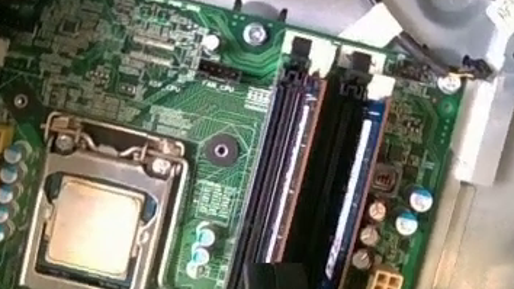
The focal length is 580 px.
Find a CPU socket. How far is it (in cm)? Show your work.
Location: (113, 180)
Edge pixels: (37, 204), (175, 232)
Apparent size = √((175 − 37)² + (232 − 204)²) = 141 px
True size ≈ 5.1 cm
Depth = focal length × true size / apparent size = 580 × 5.1 / 141 = 21.0 cm
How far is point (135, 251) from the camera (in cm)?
20.7
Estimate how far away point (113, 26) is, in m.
0.21
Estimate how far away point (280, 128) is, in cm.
20.2
